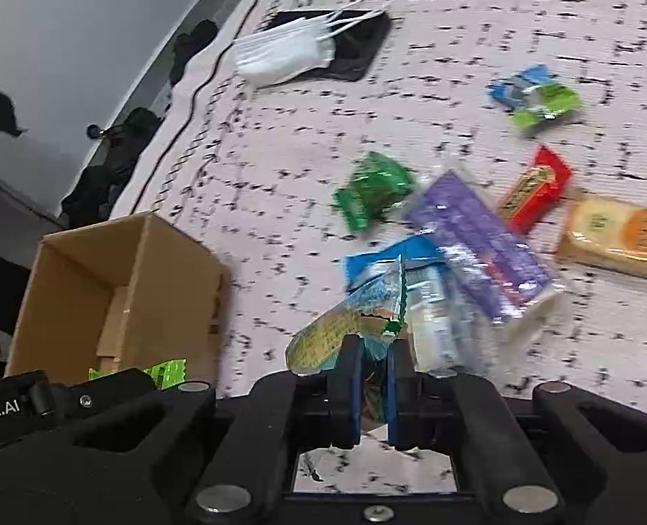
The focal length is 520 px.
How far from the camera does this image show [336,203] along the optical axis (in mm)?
392

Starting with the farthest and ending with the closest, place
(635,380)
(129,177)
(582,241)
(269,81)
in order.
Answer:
(129,177) → (269,81) → (582,241) → (635,380)

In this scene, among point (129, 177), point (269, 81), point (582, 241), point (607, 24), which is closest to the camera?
point (582, 241)

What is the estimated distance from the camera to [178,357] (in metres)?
0.35

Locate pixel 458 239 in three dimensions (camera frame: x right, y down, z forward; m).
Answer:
(0.079, -0.013, 0.299)

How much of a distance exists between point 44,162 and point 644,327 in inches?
57.74

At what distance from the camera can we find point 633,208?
0.25 metres

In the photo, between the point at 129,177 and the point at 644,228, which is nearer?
the point at 644,228

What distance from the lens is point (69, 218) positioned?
1275 millimetres

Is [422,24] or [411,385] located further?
[422,24]

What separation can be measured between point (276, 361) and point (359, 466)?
10.1cm

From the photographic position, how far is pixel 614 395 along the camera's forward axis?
0.788ft

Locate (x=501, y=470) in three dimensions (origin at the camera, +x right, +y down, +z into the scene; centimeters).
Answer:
(2.3, 2.8, 6.3)

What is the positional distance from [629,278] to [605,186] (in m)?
0.06

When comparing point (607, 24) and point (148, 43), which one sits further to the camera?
point (148, 43)

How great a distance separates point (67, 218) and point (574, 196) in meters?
1.43

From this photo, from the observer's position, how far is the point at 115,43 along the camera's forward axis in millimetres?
1360

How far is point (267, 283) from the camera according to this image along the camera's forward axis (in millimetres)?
397

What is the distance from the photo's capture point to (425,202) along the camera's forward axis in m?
0.32

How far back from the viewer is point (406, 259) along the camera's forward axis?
13.15 inches

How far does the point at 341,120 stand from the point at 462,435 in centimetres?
37.1

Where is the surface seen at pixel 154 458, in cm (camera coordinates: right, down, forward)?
(-2.4, 2.8, 6.8)

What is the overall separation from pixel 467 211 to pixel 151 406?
0.822 feet
